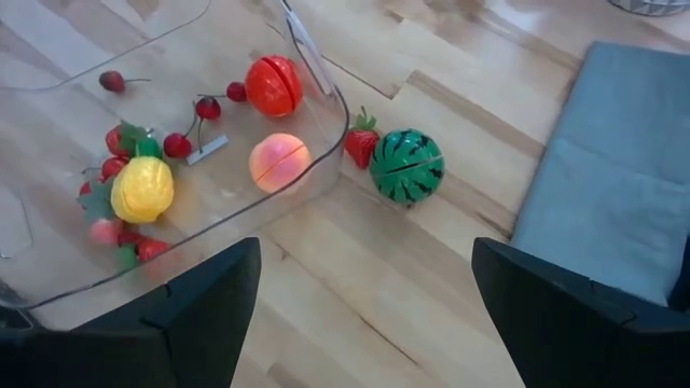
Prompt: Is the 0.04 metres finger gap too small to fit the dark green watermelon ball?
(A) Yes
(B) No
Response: A

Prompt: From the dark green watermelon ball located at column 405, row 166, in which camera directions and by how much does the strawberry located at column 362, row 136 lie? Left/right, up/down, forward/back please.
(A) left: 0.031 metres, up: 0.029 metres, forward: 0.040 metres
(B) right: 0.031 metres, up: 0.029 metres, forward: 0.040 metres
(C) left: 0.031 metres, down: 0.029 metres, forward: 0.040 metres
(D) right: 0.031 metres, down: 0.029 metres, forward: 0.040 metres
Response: A

